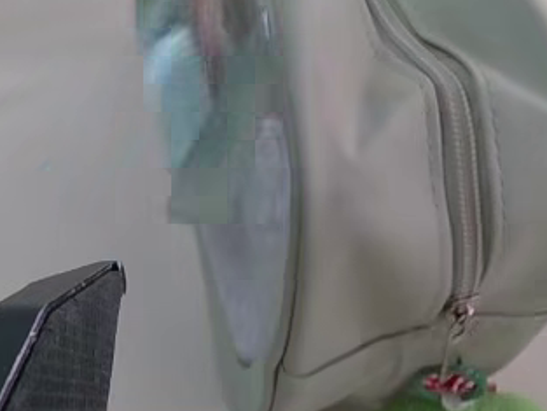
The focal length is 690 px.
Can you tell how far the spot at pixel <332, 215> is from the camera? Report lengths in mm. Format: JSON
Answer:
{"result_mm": 145}
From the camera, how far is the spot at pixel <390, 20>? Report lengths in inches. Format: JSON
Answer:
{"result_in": 6.7}
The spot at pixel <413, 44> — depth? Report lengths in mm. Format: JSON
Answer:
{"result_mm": 164}
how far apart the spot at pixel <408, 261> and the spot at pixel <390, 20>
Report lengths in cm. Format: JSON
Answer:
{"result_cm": 6.0}
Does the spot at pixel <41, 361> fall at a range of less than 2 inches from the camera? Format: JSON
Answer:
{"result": false}
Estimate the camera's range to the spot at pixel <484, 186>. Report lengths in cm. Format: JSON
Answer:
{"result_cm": 15.1}
